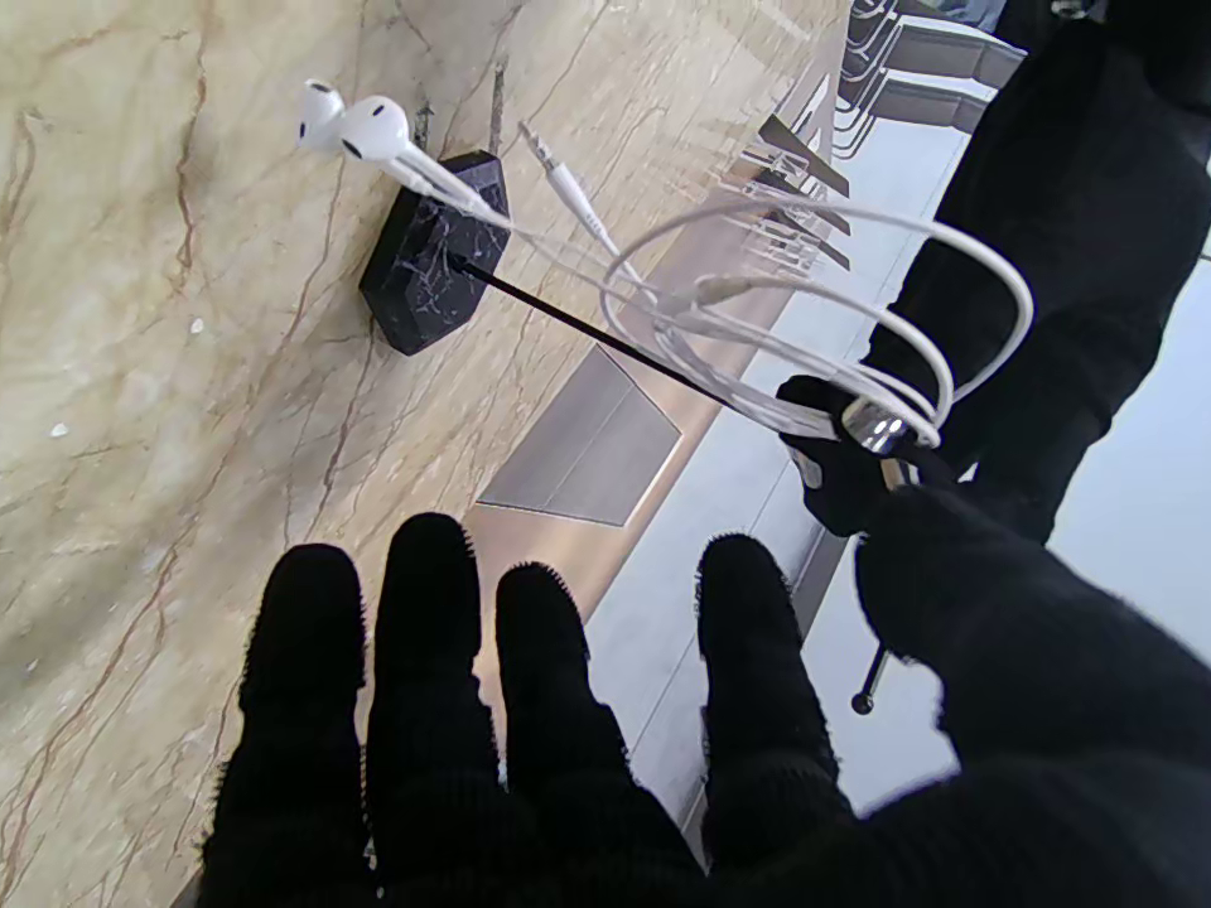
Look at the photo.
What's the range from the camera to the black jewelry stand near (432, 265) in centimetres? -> roughly 30.1 cm
